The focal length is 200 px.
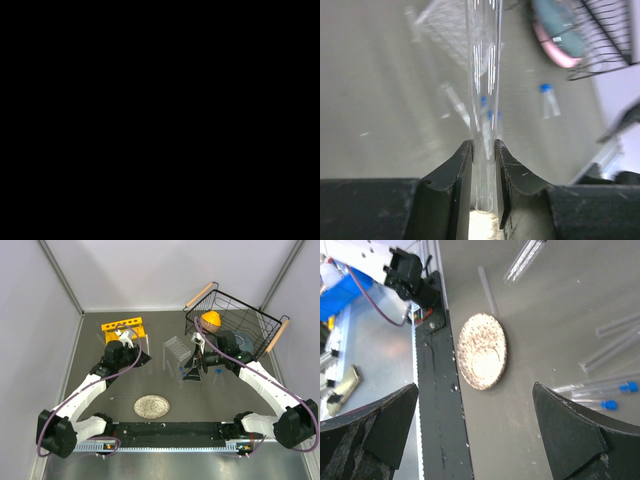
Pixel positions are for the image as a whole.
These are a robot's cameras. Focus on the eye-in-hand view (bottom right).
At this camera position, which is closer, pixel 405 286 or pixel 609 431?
pixel 609 431

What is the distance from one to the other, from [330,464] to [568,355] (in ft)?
1.085

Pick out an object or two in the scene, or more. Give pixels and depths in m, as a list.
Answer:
- loose tubes (615,342): 0.296 m
- blue-capped vials (620,387): 0.274 m

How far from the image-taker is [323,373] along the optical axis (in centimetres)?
76.0

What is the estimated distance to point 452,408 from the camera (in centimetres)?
41.0

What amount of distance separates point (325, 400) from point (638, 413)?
2.845ft

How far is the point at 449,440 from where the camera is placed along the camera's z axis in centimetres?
39.0

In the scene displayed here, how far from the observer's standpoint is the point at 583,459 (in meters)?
0.079

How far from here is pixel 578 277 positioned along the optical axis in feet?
1.160

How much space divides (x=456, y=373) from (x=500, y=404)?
4.93 inches

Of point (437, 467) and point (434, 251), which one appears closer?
point (437, 467)

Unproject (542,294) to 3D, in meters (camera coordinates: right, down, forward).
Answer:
(0.122, -0.131, 0.381)

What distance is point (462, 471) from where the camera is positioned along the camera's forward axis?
359 millimetres

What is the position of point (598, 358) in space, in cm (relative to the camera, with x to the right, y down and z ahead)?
(18.4, -0.5, 30.1)

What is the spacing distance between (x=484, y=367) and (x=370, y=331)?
0.481 meters

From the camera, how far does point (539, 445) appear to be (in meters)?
0.309

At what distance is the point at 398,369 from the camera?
1.741 ft

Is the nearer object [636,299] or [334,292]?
[636,299]
